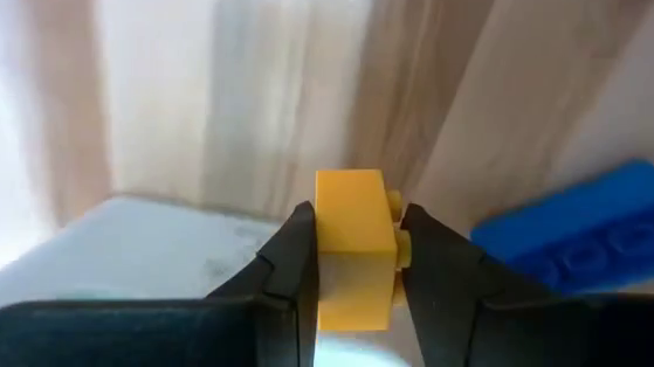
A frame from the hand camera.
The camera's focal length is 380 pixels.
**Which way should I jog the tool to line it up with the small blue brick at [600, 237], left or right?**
The small blue brick at [600, 237]? right.

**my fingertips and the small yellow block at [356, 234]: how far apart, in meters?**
Something like 0.016 meters.

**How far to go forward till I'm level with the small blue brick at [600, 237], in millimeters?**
About 11 millimeters, forward only.

